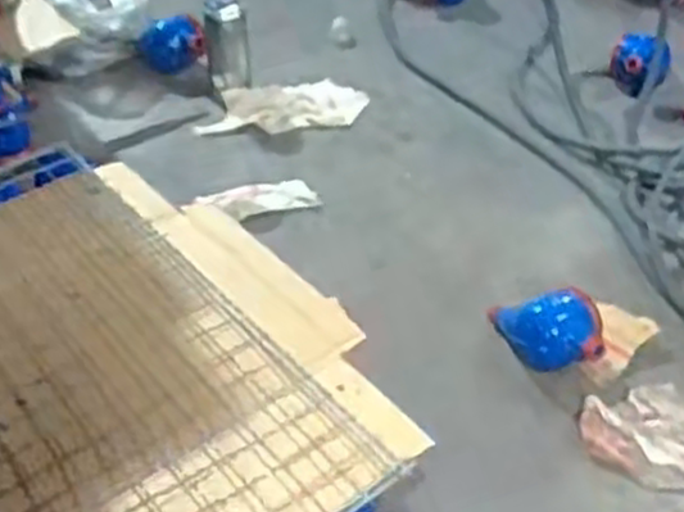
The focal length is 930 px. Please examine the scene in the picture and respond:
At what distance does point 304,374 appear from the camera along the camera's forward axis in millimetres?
919

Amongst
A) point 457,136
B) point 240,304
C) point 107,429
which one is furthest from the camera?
point 457,136

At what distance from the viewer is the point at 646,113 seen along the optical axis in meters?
1.492

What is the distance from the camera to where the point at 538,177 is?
4.432 ft

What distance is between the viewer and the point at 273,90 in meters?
1.481

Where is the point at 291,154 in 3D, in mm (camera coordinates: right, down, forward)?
(-71, -148, 1383)

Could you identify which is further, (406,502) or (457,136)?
(457,136)

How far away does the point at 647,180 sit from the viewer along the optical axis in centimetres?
128.6

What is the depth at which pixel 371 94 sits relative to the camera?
1.481 metres

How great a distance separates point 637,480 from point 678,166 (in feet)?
1.648

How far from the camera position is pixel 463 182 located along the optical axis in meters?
1.333

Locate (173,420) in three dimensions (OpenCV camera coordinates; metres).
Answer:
(-0.157, 0.156, 0.895)

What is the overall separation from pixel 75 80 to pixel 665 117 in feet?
3.154

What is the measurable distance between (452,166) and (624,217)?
25.7cm

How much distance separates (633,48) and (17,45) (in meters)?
0.914

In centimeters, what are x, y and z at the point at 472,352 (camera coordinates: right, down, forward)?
(16.6, 12.1, 116.3)

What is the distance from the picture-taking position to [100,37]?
150.2 cm

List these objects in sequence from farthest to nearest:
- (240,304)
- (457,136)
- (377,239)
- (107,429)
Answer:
(457,136), (377,239), (240,304), (107,429)

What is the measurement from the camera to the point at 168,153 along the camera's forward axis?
1364mm

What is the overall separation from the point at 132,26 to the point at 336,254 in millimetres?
570

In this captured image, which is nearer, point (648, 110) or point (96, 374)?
point (96, 374)

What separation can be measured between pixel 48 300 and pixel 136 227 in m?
0.140
